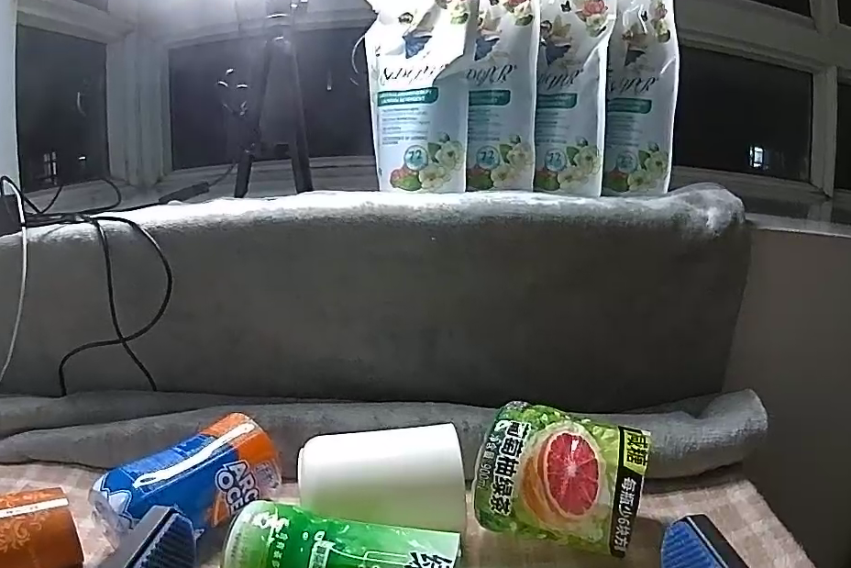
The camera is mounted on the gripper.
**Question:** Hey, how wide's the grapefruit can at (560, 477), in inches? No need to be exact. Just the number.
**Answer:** 4

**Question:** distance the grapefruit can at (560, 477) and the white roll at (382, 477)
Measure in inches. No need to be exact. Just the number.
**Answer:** 4

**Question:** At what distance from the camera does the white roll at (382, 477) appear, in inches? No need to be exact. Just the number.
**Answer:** 12

